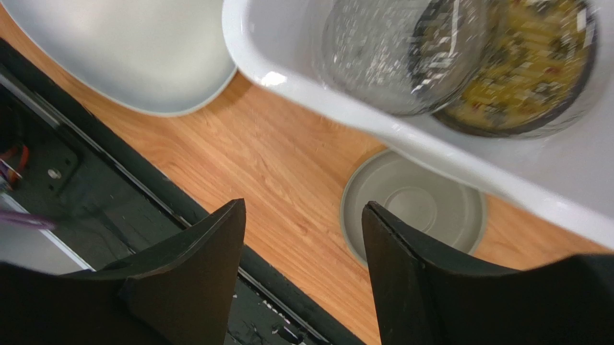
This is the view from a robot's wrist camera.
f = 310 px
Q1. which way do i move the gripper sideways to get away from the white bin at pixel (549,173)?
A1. left

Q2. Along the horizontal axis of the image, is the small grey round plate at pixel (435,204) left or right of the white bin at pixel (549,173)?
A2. left

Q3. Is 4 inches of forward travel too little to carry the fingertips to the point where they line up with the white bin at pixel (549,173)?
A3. no

